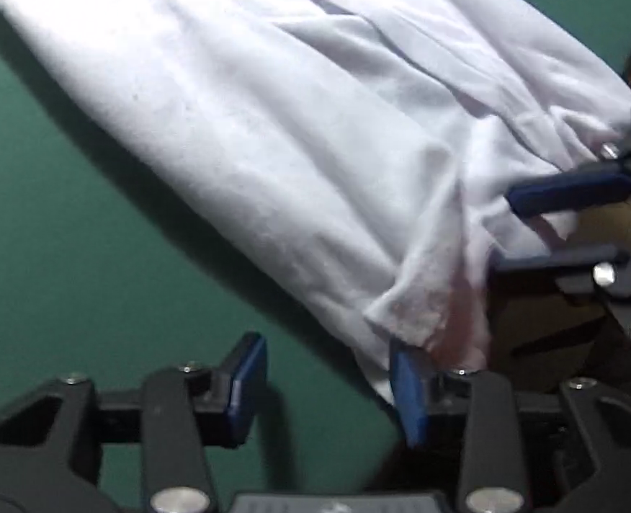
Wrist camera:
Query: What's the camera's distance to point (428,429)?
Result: ~0.098 metres
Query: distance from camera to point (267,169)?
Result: ~0.186 metres
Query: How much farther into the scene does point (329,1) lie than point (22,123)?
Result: ~0.046 metres
